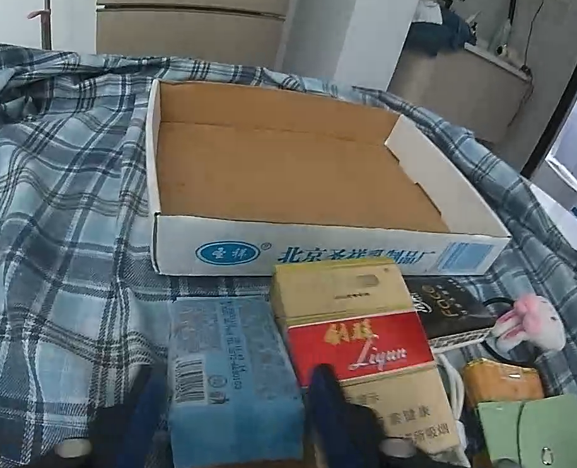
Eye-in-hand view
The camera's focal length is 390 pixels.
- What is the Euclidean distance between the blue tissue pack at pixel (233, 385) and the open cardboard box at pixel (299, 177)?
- 0.209 m
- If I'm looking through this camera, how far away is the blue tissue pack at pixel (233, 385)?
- 0.109 m
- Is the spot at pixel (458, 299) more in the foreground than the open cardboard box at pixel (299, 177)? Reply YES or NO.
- YES
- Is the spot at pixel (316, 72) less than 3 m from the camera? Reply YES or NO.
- YES
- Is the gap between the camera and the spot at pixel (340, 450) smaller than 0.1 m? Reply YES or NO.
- YES
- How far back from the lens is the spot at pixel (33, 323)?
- 0.135 m
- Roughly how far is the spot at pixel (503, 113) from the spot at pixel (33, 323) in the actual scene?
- 1.961 m
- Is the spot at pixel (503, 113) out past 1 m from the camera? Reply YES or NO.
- YES
